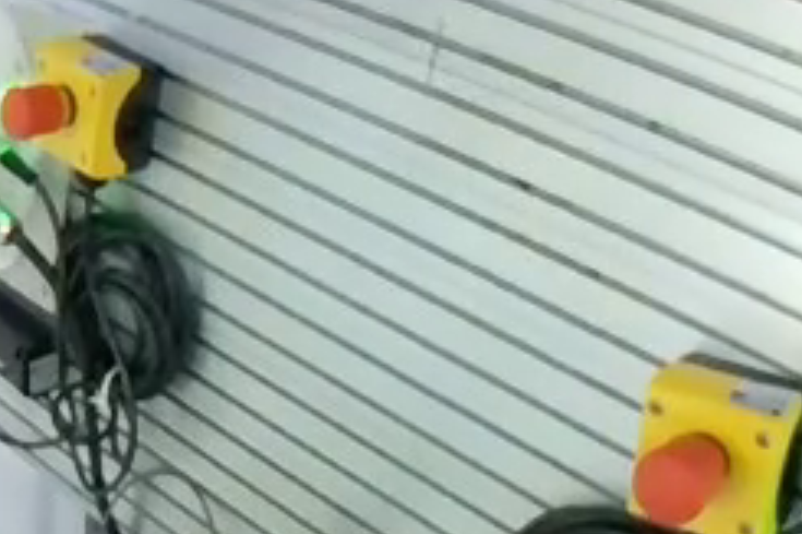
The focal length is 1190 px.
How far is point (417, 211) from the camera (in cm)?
71.2
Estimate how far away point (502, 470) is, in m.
0.728
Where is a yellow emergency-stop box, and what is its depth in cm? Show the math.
Pixel: (721, 430)
Edge pixels: (644, 434), (787, 468)
Size in the image = sqrt((787 - 644)^2 + (468 - 434)^2) = 147 px
Physical size ≈ 7.4 cm
Distance from the camera = focal length * physical size / size in the image = 1190 * 7.4 / 147 = 59.9 cm
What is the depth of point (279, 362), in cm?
82.0
